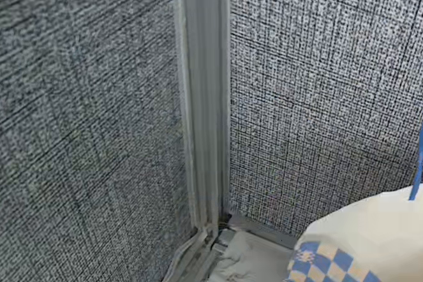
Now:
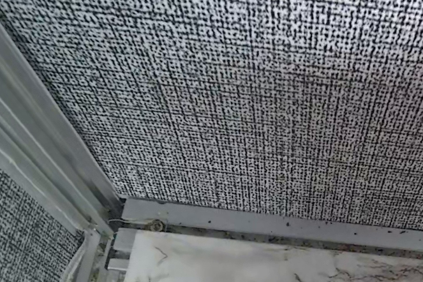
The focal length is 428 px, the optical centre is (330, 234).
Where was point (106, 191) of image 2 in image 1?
[225, 206]
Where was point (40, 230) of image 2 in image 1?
[183, 211]
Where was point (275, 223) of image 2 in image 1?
hidden
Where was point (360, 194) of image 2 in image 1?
hidden
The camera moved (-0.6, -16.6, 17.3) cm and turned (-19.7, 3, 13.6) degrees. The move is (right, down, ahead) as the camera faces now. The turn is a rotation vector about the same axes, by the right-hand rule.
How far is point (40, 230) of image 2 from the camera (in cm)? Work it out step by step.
Match in image 1: (183, 211)
Lens distortion: small
Corrected for the turn = (183, 211) rotated by (19.7, -3, -13.6) degrees = (127, 97)
Disparity in y = 97 - 230 = -133 px
Pixels from centre = 97 - 234 = -137 px
Depth = (focal length * move down - pixels from centre * move ahead) / disparity = (428 * (-16.6) - (-137) * 17.3) / (-133) = (-7104.8 - (-2370.1)) / (-133) = -4734.7 / (-133) = 35.6 cm
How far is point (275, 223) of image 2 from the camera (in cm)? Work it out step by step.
Match in image 1: hidden, so can't triangulate
Depth by eye ~ 41.9 cm
